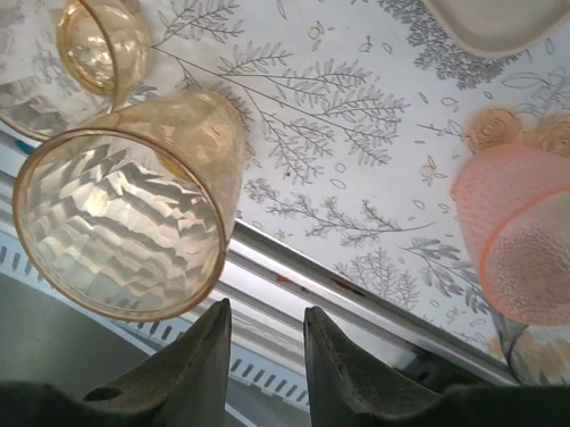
If the photo were mistakenly rotated 180 degrees and then flipped top-to-bottom, which side of centre would the amber tumbler at pixel (x=55, y=57) be on, left or right?
a: left b: right
b
If the pink-rimmed tumbler at pixel (x=546, y=224) is pushed straight away from the amber tumbler at pixel (x=55, y=57), which way does the pink-rimmed tumbler at pixel (x=546, y=224) slide in the image, left or right?
a: right b: left
a
After mirroring the image top-to-bottom, is the tray at pixel (x=493, y=21) on the right or left side?
a: left b: right
b
Between the tray at pixel (x=493, y=21) and the image centre, which has the smaller pixel x-coordinate, the centre or the object?
a: the centre b: the object
a
